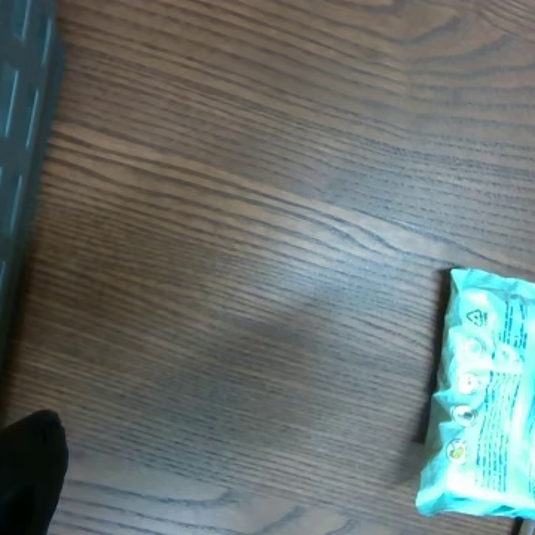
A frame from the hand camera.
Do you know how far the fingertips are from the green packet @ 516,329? The green packet @ 516,329 is 18.9 cm away.
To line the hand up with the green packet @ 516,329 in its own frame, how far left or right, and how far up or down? The gripper should go 10.6 cm to the right and 6.7 cm down.
